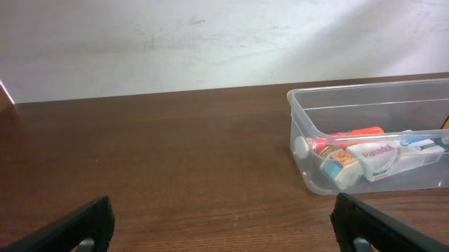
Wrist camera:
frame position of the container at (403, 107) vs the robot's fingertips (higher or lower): Higher
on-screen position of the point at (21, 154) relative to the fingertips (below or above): Above
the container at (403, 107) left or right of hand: Right
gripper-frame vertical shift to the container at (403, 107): 58 millimeters down
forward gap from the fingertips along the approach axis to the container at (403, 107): 265 millimeters
